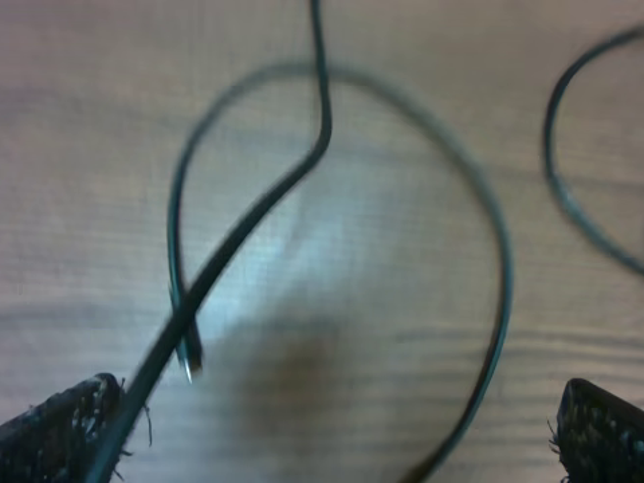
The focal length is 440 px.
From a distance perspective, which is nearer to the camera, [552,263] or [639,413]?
[639,413]

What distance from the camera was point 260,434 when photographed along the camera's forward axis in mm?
198

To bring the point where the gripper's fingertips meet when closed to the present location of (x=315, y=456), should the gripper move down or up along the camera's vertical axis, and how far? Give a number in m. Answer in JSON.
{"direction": "down", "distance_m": 0.063}

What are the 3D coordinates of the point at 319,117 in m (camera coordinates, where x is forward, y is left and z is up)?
(0.220, 0.001, 0.063)

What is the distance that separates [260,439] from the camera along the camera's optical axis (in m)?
0.198

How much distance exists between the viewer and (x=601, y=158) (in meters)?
0.224

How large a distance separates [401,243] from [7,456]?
0.568 ft

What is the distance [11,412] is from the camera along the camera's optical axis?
0.195 meters

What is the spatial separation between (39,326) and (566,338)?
248 mm

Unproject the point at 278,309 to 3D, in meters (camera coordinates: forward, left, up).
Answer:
(0.206, 0.020, -0.032)

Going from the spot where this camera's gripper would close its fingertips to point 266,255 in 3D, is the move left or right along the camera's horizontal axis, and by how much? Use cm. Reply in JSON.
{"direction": "left", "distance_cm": 3.2}

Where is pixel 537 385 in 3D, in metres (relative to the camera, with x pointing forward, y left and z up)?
(0.206, -0.105, -0.071)

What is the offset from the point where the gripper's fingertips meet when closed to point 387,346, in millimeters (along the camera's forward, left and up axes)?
(111, -25, -16)

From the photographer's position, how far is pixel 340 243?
0.211m

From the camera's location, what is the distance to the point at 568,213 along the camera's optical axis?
219 millimetres

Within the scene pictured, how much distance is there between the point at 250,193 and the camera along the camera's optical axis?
0.213 meters

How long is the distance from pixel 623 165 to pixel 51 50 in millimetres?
299

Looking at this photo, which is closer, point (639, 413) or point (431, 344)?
point (639, 413)

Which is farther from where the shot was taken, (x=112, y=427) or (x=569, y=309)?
(x=569, y=309)

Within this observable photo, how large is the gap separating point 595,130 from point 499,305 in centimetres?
11.1

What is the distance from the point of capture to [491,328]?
0.685 ft

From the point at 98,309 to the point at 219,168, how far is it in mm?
84

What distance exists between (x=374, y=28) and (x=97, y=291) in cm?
18.9

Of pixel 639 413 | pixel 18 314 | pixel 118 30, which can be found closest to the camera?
pixel 639 413

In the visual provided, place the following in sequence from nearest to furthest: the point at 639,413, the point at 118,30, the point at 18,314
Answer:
the point at 639,413, the point at 18,314, the point at 118,30

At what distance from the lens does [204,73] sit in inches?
8.66

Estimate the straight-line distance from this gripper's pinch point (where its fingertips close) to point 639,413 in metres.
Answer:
0.054
